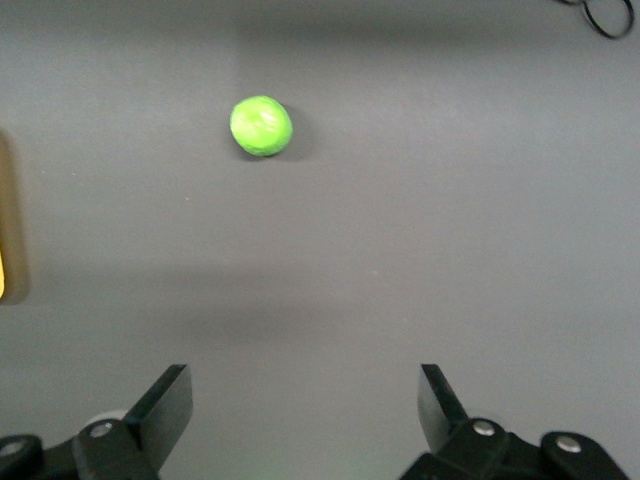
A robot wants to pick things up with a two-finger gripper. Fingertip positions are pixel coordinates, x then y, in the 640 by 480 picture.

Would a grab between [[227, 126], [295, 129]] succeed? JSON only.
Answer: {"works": true}

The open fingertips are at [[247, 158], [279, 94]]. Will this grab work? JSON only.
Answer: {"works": true}

